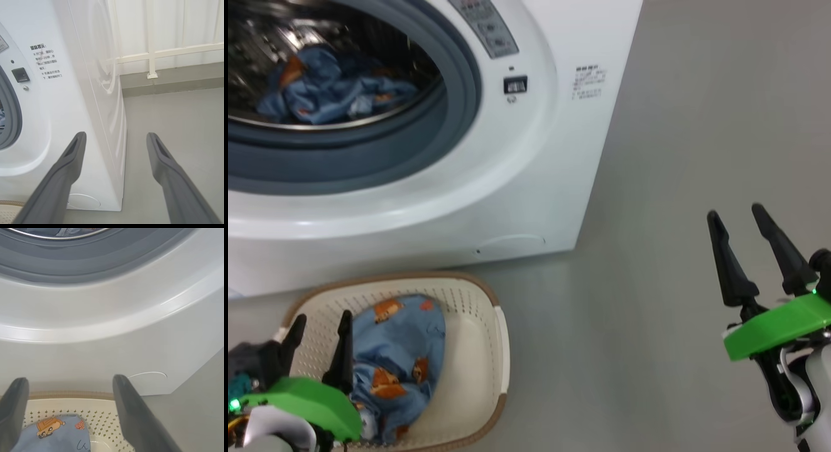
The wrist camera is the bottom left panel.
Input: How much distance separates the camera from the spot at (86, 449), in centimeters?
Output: 35.1 cm
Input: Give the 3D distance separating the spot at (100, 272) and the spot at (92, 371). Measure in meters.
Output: 0.179 m
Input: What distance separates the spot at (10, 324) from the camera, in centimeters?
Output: 24.8 cm
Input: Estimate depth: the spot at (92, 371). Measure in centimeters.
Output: 35.7 cm
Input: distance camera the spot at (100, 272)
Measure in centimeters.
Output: 23.0 cm
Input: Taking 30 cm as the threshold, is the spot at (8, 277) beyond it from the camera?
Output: nope
